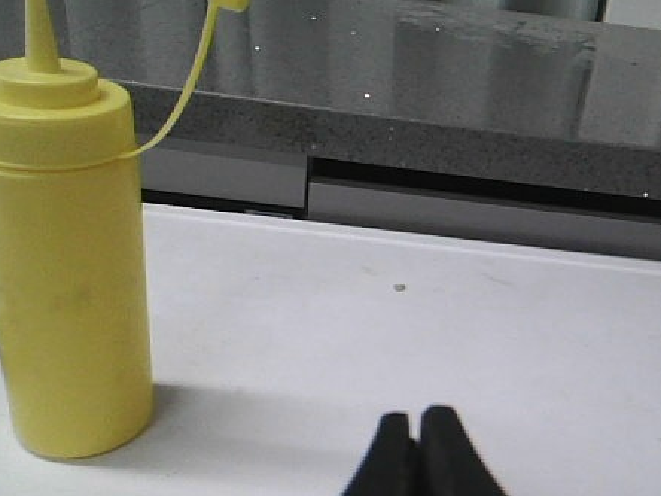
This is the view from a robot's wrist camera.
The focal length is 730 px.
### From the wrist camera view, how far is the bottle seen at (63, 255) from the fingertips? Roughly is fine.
23 cm

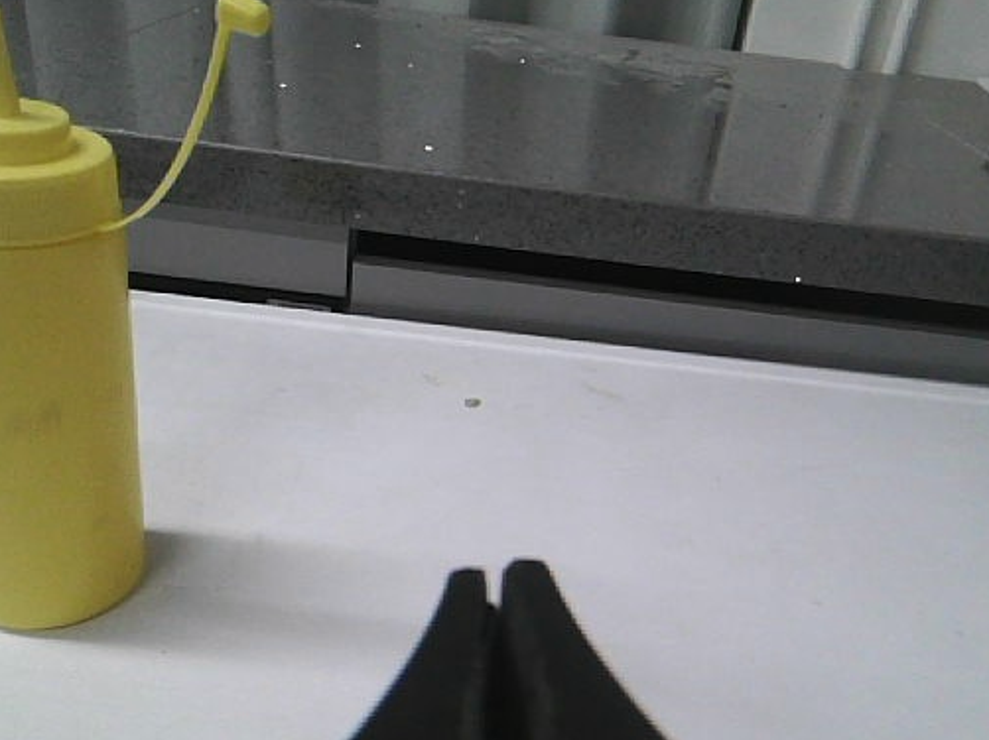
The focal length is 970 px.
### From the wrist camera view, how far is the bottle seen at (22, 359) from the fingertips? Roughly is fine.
23 cm

